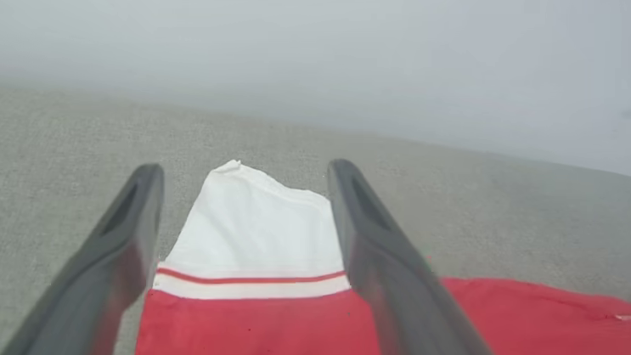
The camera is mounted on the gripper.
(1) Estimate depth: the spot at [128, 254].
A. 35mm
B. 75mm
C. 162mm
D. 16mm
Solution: B.
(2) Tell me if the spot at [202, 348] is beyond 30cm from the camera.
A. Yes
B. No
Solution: B.
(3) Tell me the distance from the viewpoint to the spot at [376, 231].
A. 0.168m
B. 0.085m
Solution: B.
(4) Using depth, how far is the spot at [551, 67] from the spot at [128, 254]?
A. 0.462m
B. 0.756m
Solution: B.
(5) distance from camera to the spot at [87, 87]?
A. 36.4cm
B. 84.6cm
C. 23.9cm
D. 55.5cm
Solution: D.
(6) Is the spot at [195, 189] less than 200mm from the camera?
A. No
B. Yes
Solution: A.
